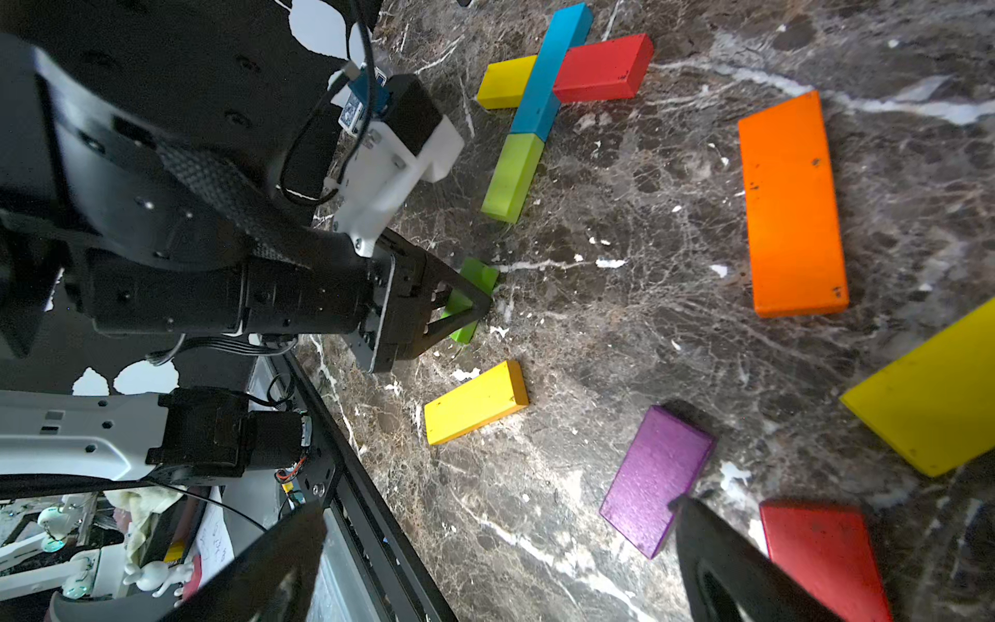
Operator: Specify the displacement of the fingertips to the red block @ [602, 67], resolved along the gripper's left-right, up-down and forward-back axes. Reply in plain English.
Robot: The red block @ [602, 67] is 0.069 metres to the right, 0.123 metres up and 0.208 metres forward.
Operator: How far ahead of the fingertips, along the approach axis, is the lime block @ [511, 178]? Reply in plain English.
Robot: Estimated 0.219 metres.
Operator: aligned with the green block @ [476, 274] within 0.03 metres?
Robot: yes
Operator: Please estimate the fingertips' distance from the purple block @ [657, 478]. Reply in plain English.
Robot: approx 0.102 metres
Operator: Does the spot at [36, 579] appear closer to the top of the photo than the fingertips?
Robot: No.
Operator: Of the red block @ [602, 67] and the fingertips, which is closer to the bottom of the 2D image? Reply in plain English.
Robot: The fingertips are closer to the bottom edge than the red block @ [602, 67].
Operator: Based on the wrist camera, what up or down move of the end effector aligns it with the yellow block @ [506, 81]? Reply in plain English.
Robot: 0.124 metres up in the tool frame.
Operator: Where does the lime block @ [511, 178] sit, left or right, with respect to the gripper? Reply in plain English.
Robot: Right, as far as I can tell.
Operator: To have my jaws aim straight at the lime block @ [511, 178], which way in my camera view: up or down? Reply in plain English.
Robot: Up, in its own frame.
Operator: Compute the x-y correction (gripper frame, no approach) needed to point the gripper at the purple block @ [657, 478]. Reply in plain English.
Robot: To center the purple block @ [657, 478] on the tool axis, the gripper moves 0.075 metres to the right and 0.046 metres down.
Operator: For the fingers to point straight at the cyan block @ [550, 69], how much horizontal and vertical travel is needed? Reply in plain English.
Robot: About 0.040 metres to the right and 0.128 metres up.
